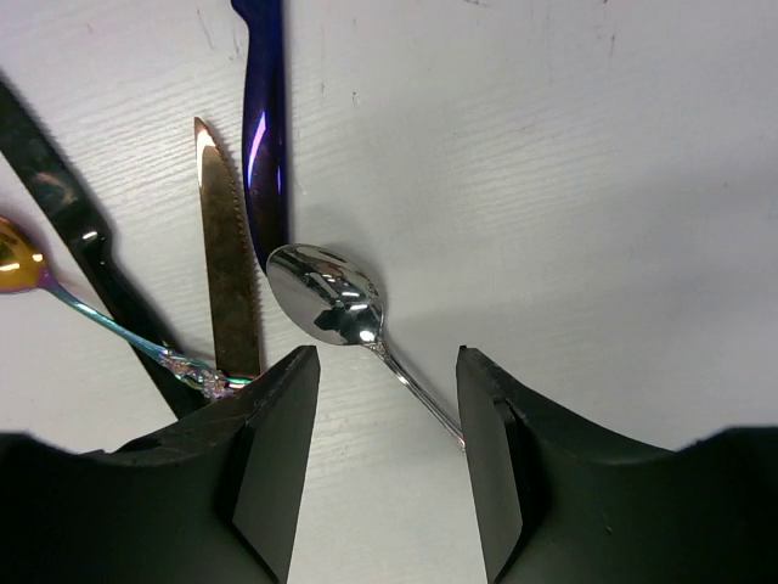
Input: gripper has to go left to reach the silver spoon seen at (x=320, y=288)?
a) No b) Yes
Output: b) Yes
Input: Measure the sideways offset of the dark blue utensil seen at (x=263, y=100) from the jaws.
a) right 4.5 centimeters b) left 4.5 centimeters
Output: b) left 4.5 centimeters
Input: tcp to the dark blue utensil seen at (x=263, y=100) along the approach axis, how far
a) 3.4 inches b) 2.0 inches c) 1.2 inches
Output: a) 3.4 inches
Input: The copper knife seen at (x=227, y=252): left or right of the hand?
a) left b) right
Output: a) left
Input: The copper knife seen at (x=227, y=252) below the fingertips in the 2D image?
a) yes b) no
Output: b) no
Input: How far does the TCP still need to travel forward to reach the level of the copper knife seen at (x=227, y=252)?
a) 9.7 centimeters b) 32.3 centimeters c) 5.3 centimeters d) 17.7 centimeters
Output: c) 5.3 centimeters
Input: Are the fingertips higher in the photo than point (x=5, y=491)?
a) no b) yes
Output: b) yes
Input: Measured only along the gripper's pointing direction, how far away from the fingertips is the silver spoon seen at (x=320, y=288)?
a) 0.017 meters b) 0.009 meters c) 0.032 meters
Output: c) 0.032 meters
